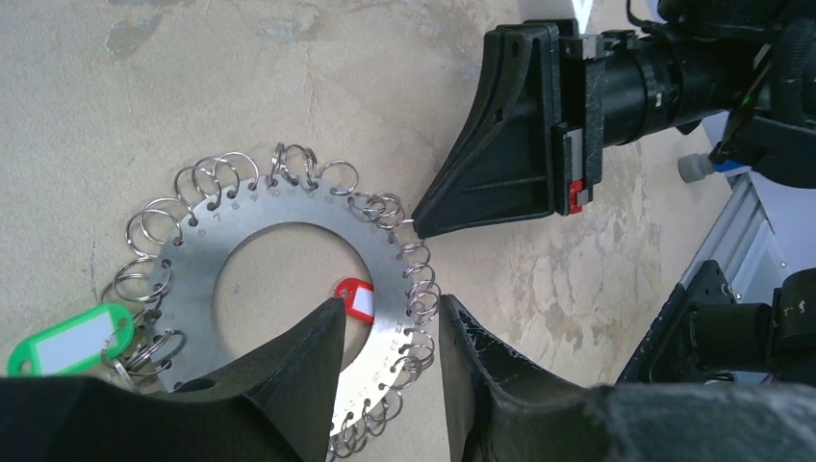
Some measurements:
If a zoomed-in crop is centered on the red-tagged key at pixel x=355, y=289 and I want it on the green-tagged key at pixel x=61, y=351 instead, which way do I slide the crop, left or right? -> left
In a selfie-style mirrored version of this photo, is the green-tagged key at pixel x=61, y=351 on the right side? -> yes
